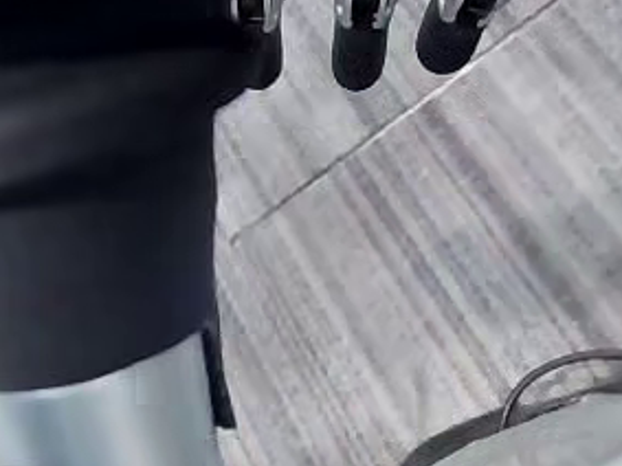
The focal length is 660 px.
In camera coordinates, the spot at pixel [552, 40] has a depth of 0.516 m.
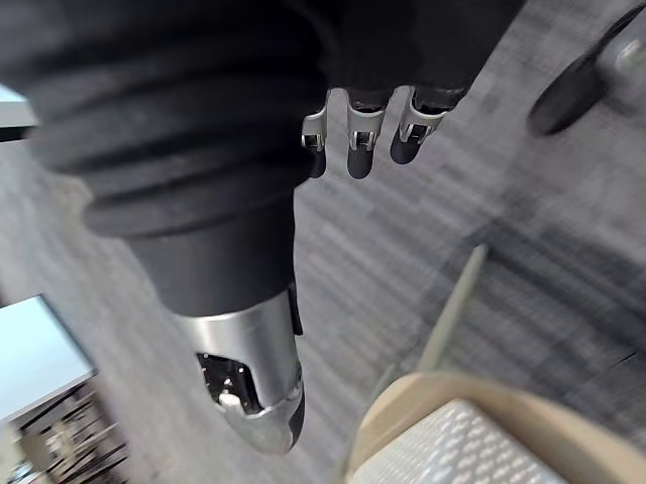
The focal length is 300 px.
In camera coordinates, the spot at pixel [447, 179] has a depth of 0.650 m.
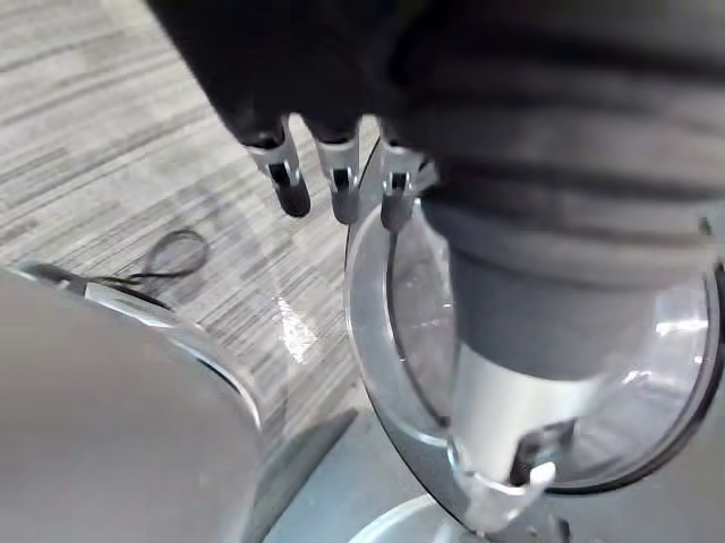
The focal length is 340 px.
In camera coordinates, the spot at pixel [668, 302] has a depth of 0.165 m.
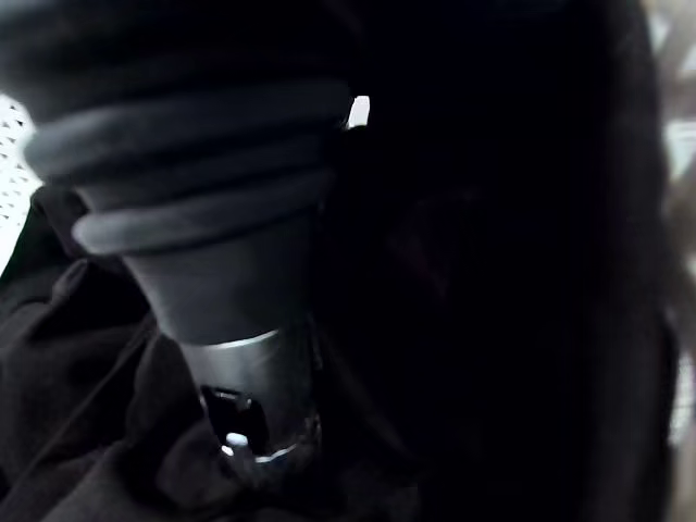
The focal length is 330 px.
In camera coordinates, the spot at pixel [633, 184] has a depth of 0.071 m.
